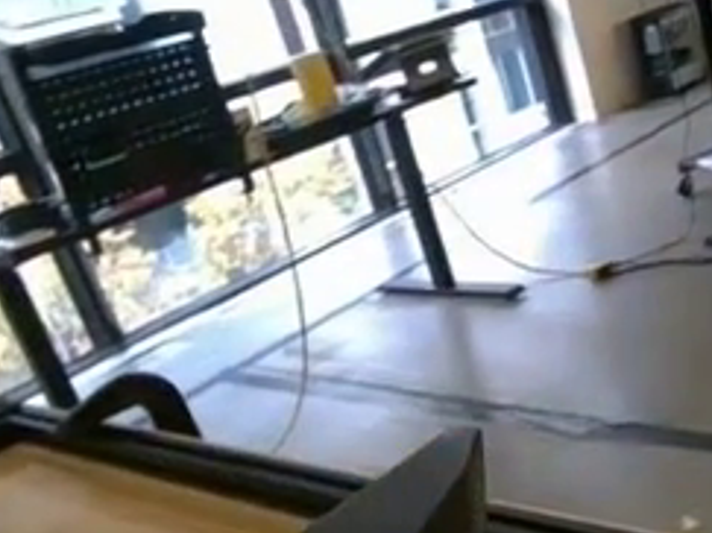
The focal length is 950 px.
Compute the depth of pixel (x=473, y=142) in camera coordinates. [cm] Approximately 519.0 centimetres
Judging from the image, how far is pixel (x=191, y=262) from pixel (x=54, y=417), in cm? Approximately 328.8 centimetres
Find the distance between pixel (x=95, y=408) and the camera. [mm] Approximately 750 millimetres
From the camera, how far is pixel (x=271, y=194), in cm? Approximately 423.8 centimetres
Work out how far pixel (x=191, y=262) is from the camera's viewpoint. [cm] Approximately 404.4 centimetres
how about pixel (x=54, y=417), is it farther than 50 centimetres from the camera Yes
